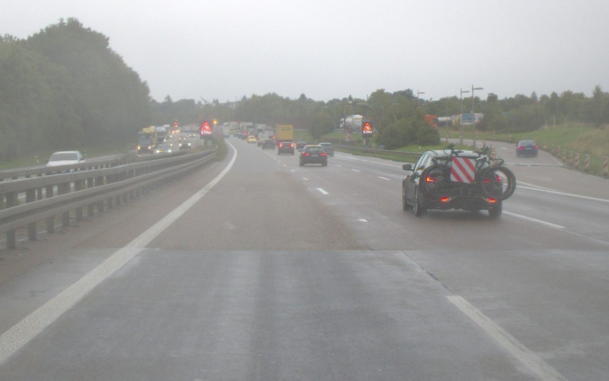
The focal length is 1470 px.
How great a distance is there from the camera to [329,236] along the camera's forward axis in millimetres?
22178

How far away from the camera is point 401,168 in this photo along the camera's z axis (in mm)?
29158

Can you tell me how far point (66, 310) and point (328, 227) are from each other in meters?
11.7

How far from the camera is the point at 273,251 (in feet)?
63.0

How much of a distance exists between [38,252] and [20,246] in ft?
3.60

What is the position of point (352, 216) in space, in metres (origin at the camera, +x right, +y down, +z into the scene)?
(0.91, 0.49, 27.93)

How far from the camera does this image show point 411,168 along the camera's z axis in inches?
1152

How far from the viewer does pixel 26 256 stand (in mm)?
18536

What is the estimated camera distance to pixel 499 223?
84.1 ft

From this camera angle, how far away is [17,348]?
10443 mm

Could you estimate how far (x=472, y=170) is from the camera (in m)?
29.1

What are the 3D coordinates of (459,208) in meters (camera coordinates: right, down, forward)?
(3.07, 0.35, 29.12)

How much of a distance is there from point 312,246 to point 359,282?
15.9 ft

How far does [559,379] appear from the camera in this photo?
9.32 m

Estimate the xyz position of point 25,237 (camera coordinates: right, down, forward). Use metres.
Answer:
(-4.07, 0.68, 21.42)
